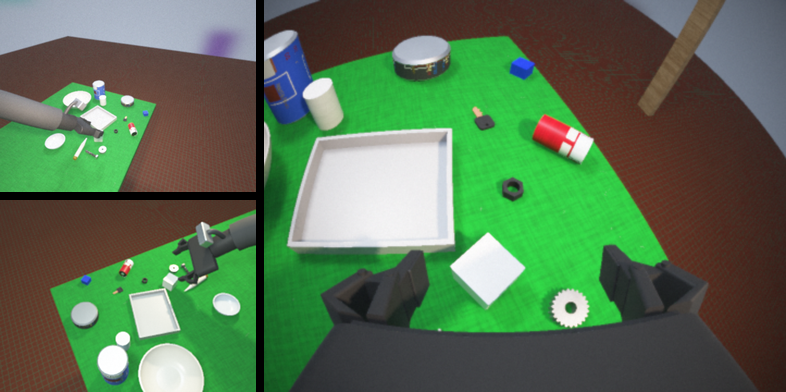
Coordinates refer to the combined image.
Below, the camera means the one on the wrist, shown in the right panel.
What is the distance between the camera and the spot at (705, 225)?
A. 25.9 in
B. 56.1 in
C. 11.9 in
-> B.
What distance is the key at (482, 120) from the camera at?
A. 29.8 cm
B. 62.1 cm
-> A.
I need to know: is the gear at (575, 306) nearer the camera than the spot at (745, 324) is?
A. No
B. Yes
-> B.
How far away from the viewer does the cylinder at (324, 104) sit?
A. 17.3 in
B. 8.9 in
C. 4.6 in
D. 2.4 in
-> B.
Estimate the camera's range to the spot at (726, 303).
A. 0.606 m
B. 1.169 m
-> B.
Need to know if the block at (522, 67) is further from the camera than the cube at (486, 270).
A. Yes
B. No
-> A.
